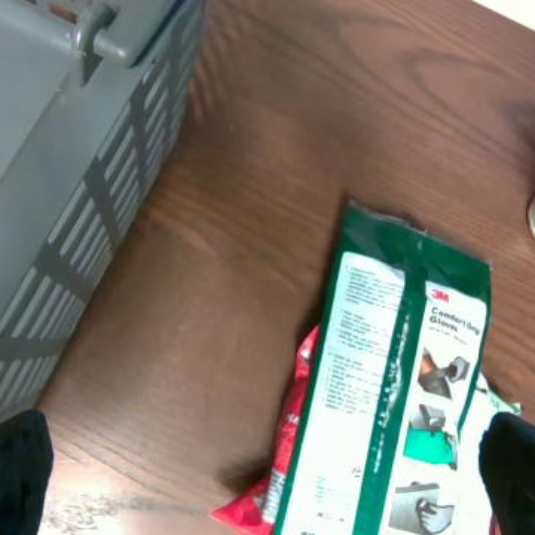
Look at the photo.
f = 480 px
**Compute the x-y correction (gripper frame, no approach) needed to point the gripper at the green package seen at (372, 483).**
Right: 0.076 meters, down: 0.206 meters.

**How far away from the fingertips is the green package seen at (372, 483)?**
0.273 meters.

